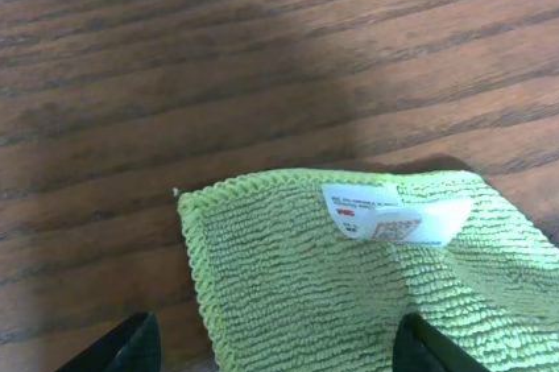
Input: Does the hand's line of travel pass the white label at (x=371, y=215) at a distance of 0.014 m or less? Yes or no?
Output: no
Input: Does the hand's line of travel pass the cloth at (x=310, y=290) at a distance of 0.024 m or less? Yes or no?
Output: yes
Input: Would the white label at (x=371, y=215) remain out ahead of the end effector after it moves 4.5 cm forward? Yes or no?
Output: no
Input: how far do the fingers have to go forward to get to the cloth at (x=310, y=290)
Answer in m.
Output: 0.010 m
